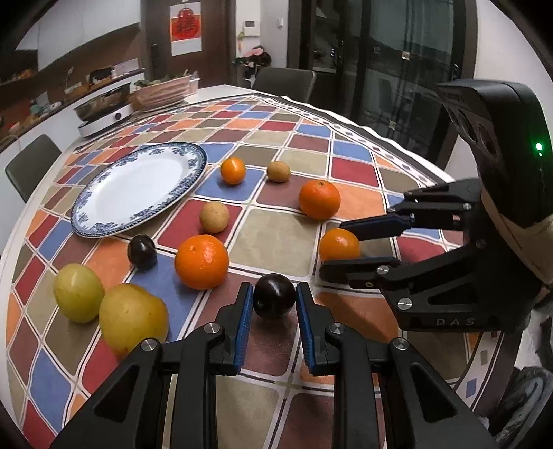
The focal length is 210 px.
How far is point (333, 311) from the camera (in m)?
0.139
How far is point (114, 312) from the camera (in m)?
0.088
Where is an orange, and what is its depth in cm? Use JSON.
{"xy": [202, 258], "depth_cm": 13.2}
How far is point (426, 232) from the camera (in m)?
0.194
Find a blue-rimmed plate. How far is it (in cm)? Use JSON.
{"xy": [141, 184], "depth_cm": 24.4}
